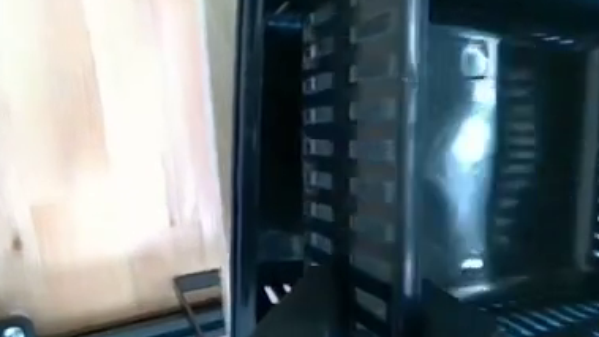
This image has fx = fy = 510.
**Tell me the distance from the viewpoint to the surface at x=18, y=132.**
The depth is 28.3 cm.

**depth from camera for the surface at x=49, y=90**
28.6 cm.

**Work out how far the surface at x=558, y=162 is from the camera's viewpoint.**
The surface at x=558, y=162 sits about 24.7 cm away.

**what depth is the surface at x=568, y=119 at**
Close to 24.8 cm.

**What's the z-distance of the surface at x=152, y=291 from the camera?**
The camera is 32.0 cm from the surface at x=152, y=291.

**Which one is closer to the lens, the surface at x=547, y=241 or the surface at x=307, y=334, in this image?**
The surface at x=307, y=334 is the nearer one.

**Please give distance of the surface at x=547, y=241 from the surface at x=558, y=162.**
That's roughly 3.9 cm.

